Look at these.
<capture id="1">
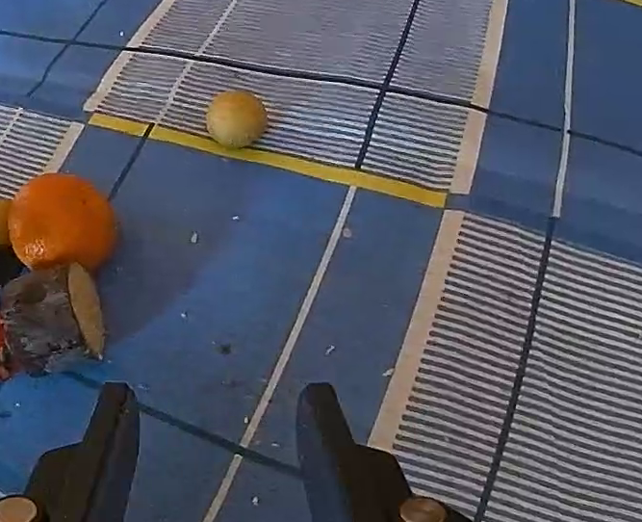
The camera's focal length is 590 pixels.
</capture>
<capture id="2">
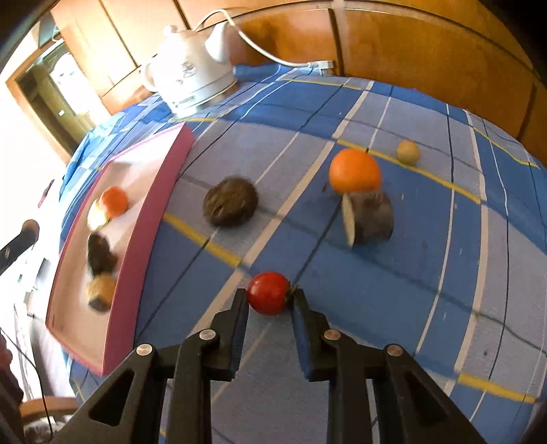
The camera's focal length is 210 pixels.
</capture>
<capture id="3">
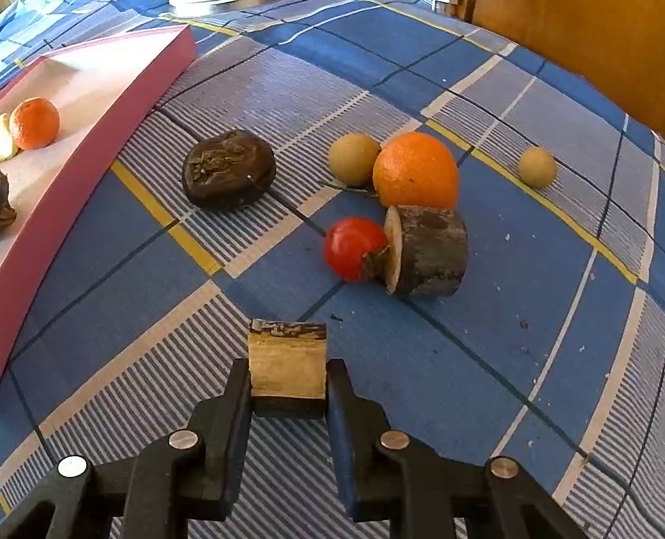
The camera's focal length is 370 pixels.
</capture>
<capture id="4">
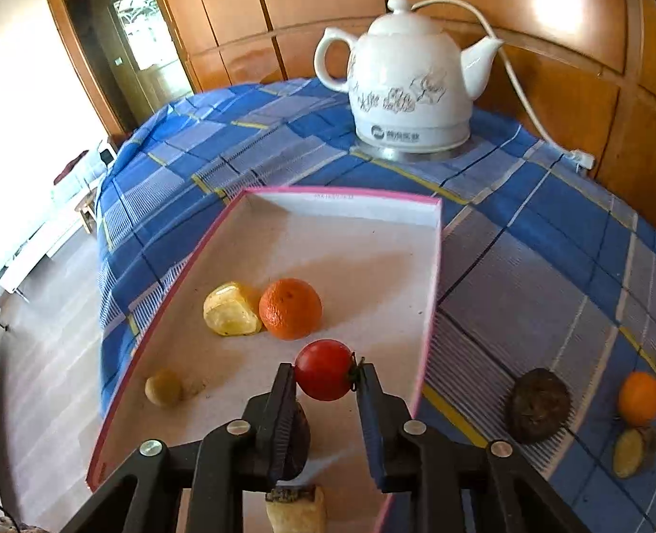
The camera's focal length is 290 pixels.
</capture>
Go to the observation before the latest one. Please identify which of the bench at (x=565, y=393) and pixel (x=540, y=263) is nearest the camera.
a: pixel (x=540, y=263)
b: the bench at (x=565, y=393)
b
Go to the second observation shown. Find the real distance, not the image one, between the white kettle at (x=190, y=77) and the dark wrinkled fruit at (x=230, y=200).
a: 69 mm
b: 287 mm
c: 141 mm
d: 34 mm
b
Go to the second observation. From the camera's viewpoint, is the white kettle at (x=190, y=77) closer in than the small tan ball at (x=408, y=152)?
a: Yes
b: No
b
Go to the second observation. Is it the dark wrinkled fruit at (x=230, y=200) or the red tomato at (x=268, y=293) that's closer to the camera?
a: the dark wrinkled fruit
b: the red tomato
b
